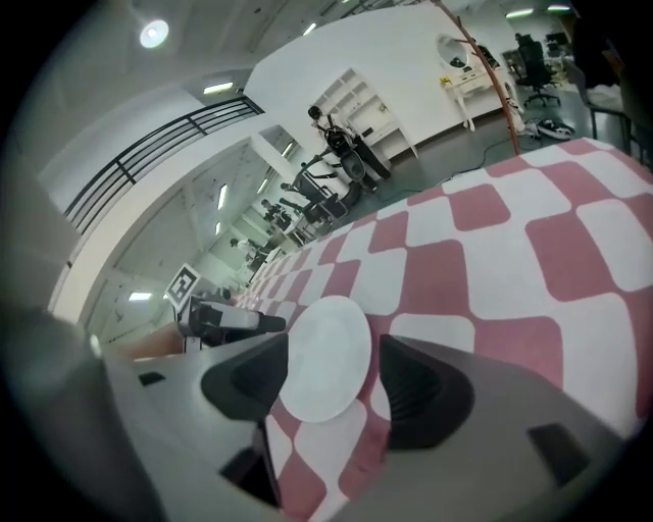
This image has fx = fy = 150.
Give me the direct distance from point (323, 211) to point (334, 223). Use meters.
Approx. 0.63 meters

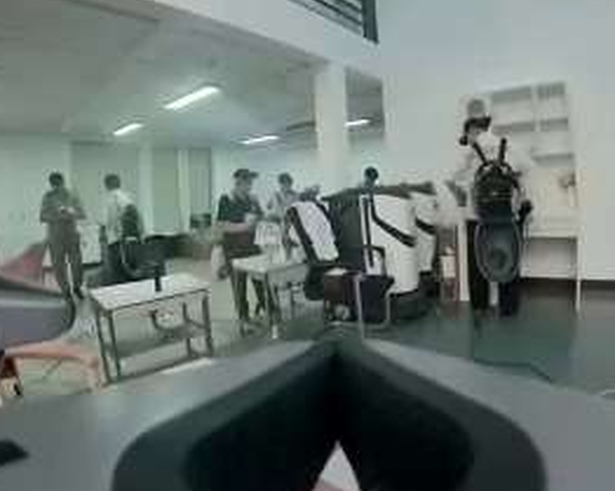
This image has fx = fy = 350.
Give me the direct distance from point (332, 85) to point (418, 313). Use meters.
Approx. 2.26 meters

